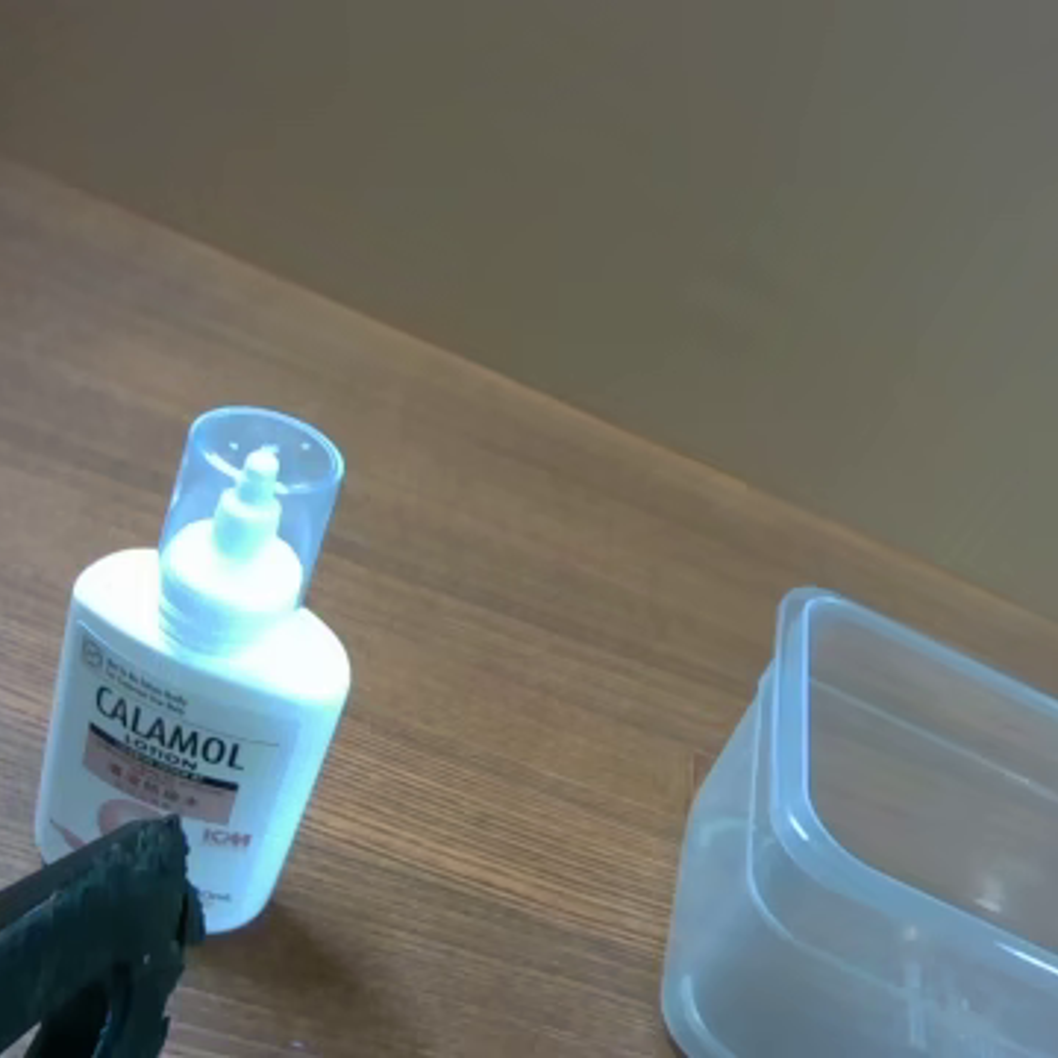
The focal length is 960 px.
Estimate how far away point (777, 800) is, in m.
0.233
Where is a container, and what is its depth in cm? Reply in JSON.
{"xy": [918, 803], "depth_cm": 36.7}
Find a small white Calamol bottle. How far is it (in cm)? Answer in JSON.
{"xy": [204, 674], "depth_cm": 19.4}
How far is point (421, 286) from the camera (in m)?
0.583
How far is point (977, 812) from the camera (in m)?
0.366
